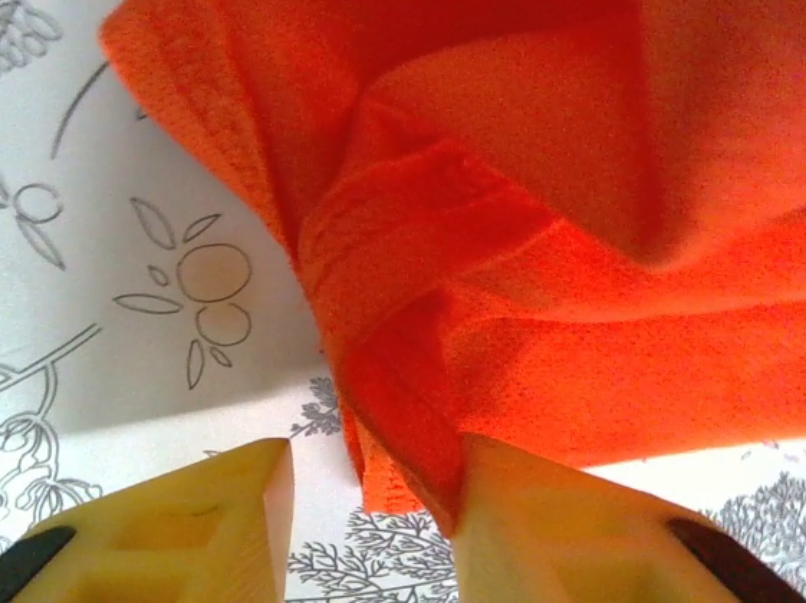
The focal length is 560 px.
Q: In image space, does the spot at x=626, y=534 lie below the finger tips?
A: yes
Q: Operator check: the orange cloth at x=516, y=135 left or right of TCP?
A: right
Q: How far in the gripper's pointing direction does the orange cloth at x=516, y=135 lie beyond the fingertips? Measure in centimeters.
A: 1.7
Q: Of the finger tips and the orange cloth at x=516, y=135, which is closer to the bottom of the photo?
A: the finger tips
